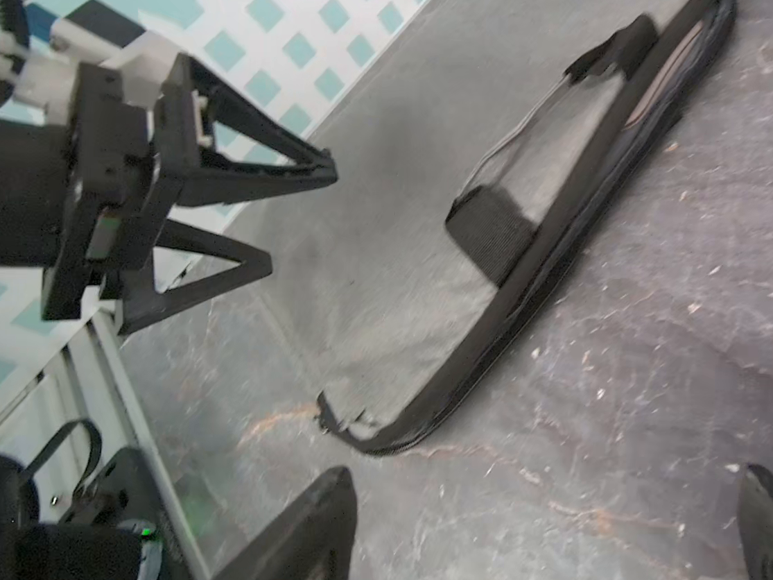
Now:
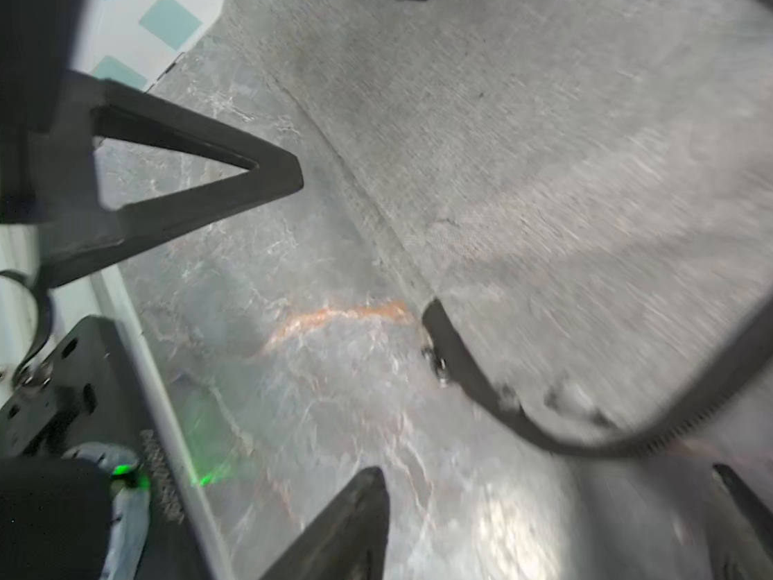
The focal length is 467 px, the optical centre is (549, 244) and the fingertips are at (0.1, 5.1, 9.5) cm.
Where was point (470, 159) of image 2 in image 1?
[342, 317]
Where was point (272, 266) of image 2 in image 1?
[244, 395]
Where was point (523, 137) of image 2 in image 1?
[366, 304]
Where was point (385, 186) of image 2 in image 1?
[302, 337]
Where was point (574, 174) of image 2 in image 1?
[380, 319]
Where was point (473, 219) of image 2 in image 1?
[340, 347]
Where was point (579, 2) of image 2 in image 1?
[399, 230]
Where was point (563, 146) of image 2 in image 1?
[378, 306]
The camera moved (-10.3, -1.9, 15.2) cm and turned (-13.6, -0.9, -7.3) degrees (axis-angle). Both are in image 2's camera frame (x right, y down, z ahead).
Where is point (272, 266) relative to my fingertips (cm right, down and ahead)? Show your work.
In image 1: (244, 395)
Lens distortion: small, but non-square pixels can throw off triangulation
Estimated depth ≈ 21.7 cm
Right of the camera = (x - centre x) × depth / focal length = (272 - 549) × 21.7 / 467 = -12.9 cm
Down from the camera = (y - centre y) × depth / focal length = (266 - 244) × 21.7 / 467 = 1.0 cm
From the fingertips = (right, down, depth) - fingertips = (-12.9, 1.0, 21.7) - (0.1, 5.1, 9.5) = (-13.0, -4.1, 12.2) cm
Between the fingers? no
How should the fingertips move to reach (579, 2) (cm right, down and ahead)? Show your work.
In image 1: (399, 230)
Lens distortion: small
Corrected for the turn = (399, 230) rotated by (13.6, 0.9, 7.3) degrees = (411, 97)
Shift in x = 411 - 579 = -168 px
Pixels from centre = 411 - 549 = -138 px
Depth = (focal length × move right - pixels from centre × move ahead) / shift = (467 × (-10.3) - (-138) × 15.2) / (-168) = (-4810.1 - (-2097.6)) / (-168) = -2712.5 / (-168) = 16.1 cm
Right of the camera ≈ 1.0 cm
Down from the camera ≈ -7.8 cm
From the fingertips = (right, down, depth) - fingertips = (1.0, -7.8, 16.1) - (0.1, 5.1, 9.5) = (0.9, -12.9, 6.6) cm
Between the fingers? no
